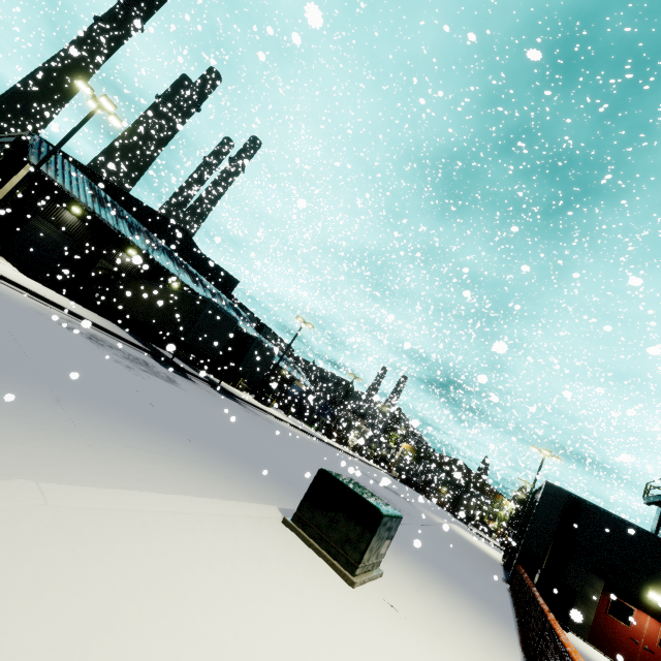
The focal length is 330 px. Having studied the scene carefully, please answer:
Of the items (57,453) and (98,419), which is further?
(98,419)

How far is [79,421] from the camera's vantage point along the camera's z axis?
533 centimetres

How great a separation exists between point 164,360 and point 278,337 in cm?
3816

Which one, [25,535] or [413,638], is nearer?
[25,535]

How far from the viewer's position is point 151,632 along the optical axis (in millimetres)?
2189

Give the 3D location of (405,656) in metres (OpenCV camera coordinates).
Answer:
(0.86, 3.72, 3.78)

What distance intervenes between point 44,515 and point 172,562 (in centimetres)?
111

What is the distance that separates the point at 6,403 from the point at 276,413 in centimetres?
2995

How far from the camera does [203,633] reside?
244 cm

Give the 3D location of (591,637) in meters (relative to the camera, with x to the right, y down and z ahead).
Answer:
(10.46, 12.32, 13.25)

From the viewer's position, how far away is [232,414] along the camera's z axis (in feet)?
54.4

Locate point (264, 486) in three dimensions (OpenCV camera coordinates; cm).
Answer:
(-158, 377, 796)

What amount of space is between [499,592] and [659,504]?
1518 cm

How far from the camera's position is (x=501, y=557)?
92.1 ft

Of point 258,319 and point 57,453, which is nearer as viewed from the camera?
point 57,453

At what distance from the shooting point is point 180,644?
223cm

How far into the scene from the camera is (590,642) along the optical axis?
43.3 feet

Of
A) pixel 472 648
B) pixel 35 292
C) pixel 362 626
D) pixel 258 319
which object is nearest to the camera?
pixel 362 626

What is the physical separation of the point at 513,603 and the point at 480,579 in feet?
3.55

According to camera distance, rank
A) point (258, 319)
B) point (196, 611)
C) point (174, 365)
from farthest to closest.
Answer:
point (258, 319), point (174, 365), point (196, 611)

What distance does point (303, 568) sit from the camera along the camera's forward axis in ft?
14.3

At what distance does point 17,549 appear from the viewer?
218 centimetres

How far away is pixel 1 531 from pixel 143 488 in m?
2.44
